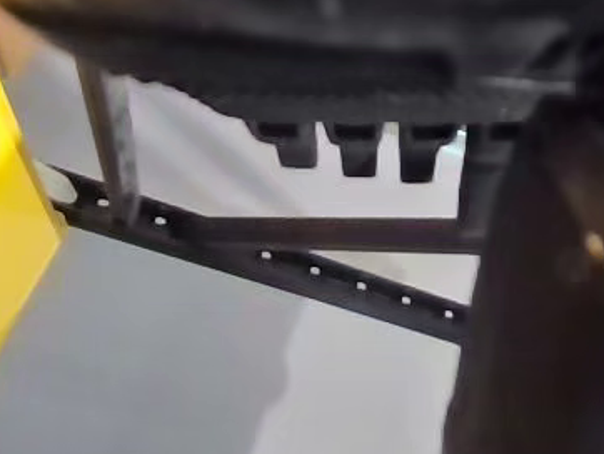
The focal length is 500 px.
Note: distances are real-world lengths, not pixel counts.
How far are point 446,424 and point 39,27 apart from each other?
0.070 metres

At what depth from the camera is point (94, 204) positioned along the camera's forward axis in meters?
0.535

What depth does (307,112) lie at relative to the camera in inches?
2.84

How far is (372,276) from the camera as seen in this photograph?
1.795ft

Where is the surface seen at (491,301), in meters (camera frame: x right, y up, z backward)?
(0.023, -0.009, -0.058)

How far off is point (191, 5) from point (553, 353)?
2.02 inches

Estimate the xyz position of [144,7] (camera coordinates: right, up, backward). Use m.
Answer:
(-0.015, 0.022, -0.053)

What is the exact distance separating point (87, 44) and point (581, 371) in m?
0.063

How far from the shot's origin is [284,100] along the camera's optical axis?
67 millimetres

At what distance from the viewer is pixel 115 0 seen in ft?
0.174

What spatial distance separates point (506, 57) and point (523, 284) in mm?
25

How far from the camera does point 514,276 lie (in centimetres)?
5.3

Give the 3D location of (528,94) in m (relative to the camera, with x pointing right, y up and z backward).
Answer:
(0.026, 0.016, -0.055)

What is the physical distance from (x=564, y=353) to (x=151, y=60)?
0.055 m

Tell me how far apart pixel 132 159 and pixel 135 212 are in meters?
0.090

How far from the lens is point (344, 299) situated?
0.546 m

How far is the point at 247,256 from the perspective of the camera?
542 millimetres

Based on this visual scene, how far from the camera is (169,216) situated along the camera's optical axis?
543mm
